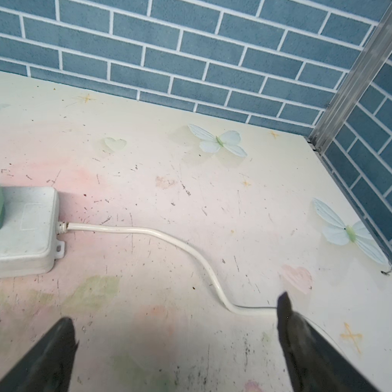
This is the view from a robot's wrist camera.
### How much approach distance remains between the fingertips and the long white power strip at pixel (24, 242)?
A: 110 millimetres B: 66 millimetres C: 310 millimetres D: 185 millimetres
A

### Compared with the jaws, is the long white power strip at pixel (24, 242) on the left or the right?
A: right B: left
B

